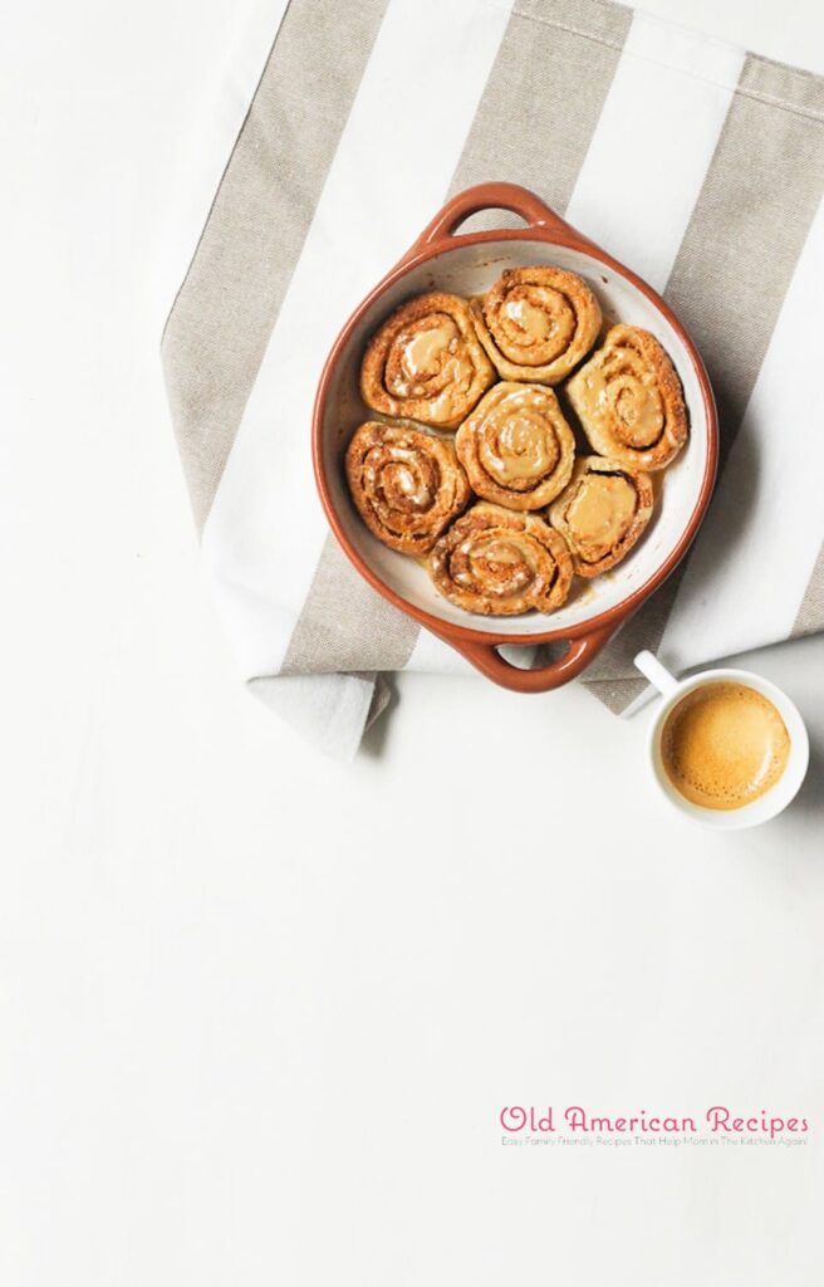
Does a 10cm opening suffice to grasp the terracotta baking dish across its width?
No
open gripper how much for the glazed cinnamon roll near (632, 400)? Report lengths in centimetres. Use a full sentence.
To grasp the glazed cinnamon roll near (632, 400), the gripper must open about 5.3cm.
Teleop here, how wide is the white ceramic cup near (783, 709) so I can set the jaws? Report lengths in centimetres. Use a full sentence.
Side to side, the width of the white ceramic cup near (783, 709) is about 8.1cm.
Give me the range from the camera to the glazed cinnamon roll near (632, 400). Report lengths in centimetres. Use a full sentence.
The camera sees the glazed cinnamon roll near (632, 400) at a depth of 89.8cm.
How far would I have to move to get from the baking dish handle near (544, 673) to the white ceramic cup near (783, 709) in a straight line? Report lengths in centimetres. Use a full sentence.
The baking dish handle near (544, 673) and the white ceramic cup near (783, 709) sit about 13.3cm from each other.
